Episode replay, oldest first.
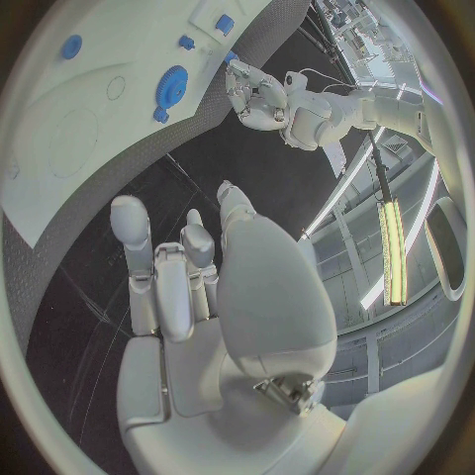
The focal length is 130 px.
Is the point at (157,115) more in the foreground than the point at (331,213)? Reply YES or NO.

YES

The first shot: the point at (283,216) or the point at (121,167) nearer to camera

The point at (121,167), I think.

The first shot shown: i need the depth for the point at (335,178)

Close to 93.5 centimeters.

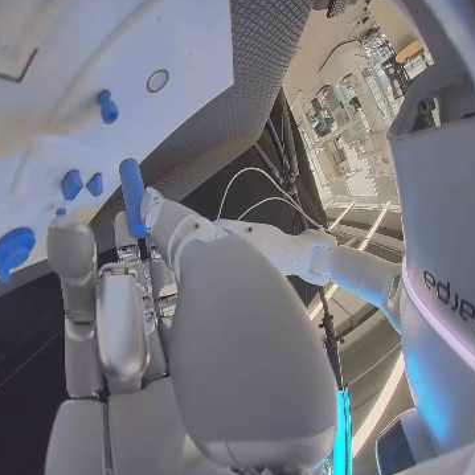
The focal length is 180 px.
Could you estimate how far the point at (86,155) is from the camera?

The point at (86,155) sits about 13.2 centimeters away.

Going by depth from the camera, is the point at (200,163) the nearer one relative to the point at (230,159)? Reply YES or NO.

YES

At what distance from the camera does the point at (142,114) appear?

Its depth is about 15.3 centimeters.

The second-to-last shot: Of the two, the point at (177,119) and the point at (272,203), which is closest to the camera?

It's the point at (177,119).

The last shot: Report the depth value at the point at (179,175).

I'd say 41.4 centimeters.

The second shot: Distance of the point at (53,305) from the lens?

48.4 centimeters from the camera.

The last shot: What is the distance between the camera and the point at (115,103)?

About 11.5 centimeters from the camera.

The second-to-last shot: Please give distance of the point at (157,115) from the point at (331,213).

Around 315.4 centimeters, point to point.

